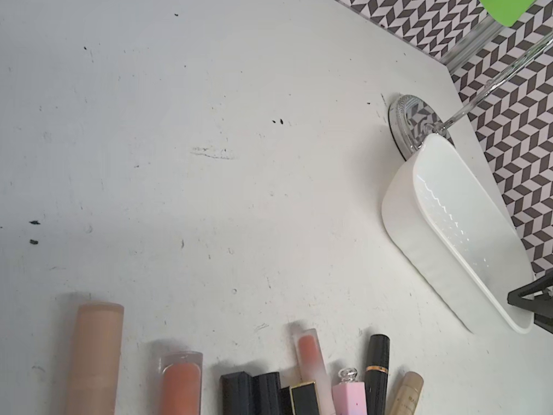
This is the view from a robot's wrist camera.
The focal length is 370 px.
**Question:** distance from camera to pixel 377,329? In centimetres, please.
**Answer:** 34.8

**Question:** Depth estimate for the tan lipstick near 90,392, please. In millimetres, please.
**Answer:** 208

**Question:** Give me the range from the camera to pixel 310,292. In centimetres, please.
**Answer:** 32.6

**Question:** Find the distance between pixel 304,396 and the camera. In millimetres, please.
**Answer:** 256

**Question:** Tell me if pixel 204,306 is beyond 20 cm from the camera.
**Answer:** Yes

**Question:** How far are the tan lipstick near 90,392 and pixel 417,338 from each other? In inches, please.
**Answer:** 11.9

